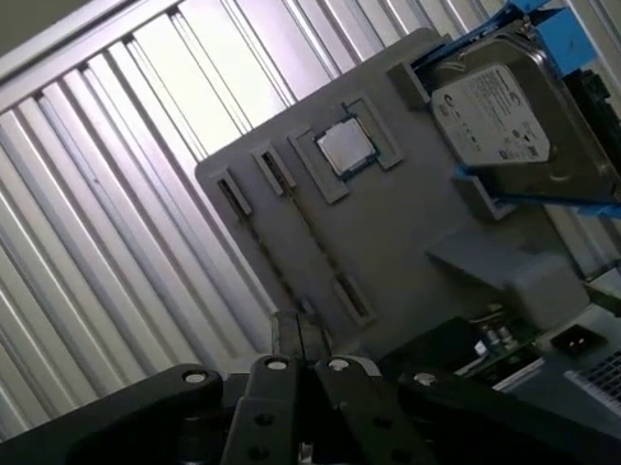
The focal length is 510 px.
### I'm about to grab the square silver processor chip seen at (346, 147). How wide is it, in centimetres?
Approximately 3.4 cm.

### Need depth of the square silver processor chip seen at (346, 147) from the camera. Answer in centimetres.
35.8 cm.

